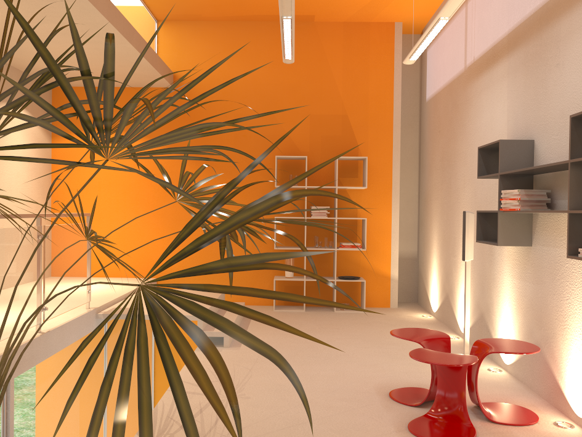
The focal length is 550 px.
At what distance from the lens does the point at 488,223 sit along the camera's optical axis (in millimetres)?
4550

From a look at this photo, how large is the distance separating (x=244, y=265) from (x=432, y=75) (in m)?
6.51

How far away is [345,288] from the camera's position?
7426 mm

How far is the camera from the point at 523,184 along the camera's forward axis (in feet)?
13.4

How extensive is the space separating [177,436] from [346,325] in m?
3.39

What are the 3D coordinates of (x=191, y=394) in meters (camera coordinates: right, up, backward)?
(-0.70, -1.23, -3.83)

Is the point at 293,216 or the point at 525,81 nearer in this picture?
the point at 525,81

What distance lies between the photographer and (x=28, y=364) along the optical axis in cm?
383

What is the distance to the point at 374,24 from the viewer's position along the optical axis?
7.37 meters

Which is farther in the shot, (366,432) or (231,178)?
(231,178)

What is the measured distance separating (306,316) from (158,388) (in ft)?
7.92

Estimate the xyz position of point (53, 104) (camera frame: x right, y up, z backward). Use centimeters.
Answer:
(-325, 156, -741)

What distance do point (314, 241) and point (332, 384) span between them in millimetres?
3237

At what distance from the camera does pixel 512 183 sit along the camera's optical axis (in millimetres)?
4072

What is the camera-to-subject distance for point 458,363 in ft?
10.2

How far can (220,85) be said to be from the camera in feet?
4.98

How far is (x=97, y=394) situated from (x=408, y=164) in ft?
16.7

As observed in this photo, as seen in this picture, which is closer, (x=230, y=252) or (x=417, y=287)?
(x=230, y=252)

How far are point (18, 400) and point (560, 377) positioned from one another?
12.1ft

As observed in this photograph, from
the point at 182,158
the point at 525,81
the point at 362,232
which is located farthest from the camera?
the point at 362,232

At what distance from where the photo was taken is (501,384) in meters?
4.16

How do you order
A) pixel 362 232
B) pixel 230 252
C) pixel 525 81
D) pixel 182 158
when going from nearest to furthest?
pixel 182 158
pixel 230 252
pixel 525 81
pixel 362 232

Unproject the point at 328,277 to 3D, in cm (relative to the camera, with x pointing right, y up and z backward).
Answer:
(50, -79, -734)
